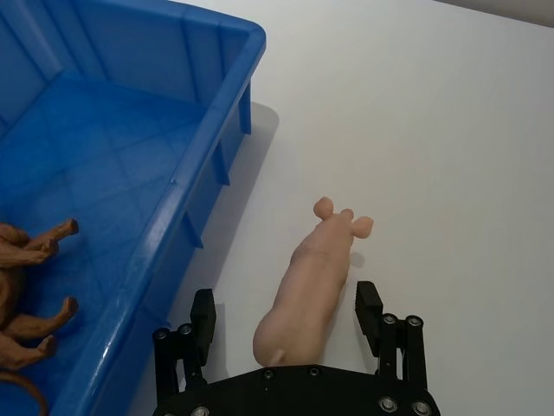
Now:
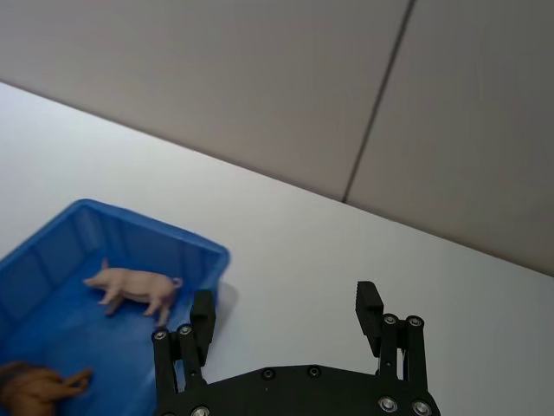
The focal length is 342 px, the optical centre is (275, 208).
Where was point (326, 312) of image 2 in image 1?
[408, 131]
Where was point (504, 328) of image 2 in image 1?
out of view
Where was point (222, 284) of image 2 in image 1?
[254, 105]
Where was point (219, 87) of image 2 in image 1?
out of view
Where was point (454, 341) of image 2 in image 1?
out of view
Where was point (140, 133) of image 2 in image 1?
out of view
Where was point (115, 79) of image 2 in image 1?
out of view
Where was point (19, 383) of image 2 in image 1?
out of view
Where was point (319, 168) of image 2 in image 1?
out of view
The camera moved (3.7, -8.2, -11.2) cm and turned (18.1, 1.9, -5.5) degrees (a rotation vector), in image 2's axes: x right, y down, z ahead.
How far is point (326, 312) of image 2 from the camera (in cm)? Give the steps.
Match in image 1: (408, 131)
Lens distortion: small
Without the rotation = (408, 131) rotated by (-18.1, -1.9, 5.5) degrees = (395, 253)
Shift in x = 395 - 326 = 69 px
Pixels from centre = 395 - 275 = 120 px
Depth = (focal length * move right - pixels from centre * move ahead) / shift = (342 * 3.7 - 120 * (-11.2)) / 69 = (1265.4 - (-1344)) / 69 = 2609.4 / 69 = 37.8 cm
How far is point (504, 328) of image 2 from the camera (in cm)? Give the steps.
Match in image 1: out of view, so can't triangulate
Depth by eye ~ 39.3 cm
